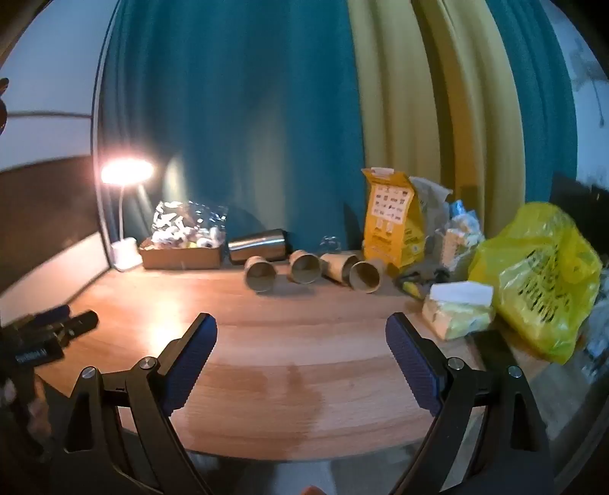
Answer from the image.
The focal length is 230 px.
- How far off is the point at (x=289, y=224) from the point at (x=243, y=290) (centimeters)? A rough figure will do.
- approx. 23 cm
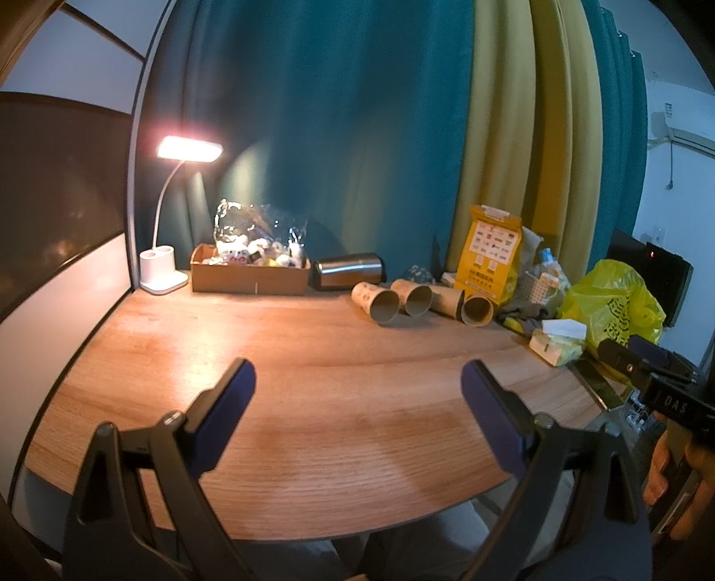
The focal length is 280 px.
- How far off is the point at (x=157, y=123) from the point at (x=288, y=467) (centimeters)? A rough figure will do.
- approx. 64 cm
